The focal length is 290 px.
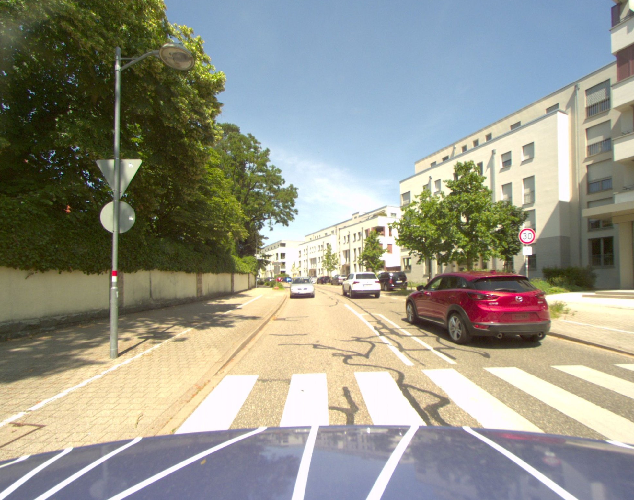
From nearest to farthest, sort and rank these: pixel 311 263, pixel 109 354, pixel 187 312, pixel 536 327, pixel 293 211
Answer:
pixel 536 327 → pixel 109 354 → pixel 187 312 → pixel 293 211 → pixel 311 263

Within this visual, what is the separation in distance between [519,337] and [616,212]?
15.1m

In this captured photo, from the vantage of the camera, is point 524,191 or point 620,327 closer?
point 620,327

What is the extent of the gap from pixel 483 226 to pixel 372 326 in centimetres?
818

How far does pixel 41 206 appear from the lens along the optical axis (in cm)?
674

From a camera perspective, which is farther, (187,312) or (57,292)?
(187,312)

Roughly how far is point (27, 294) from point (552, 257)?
101 ft

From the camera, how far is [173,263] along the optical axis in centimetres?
1253

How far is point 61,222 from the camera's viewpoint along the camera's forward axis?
7.71 metres

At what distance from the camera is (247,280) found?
25826mm

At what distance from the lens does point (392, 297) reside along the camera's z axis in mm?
18572

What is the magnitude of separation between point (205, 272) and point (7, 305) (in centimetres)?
868

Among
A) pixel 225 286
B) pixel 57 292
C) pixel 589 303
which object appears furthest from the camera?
pixel 225 286

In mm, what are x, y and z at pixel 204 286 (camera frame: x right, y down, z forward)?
(-6118, 2009, 15890)

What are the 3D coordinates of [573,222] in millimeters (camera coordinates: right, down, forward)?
(20386, -2086, 23870)

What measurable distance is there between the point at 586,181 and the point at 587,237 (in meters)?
4.34

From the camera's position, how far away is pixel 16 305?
6.65m

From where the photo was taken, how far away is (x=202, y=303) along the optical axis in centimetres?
1531

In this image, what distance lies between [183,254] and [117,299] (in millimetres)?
4084

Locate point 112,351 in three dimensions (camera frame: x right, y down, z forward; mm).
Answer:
(-4232, 2116, 5909)

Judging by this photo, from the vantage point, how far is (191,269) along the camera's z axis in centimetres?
1391

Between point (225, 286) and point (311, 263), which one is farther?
point (311, 263)

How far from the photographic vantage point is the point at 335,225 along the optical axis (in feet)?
227
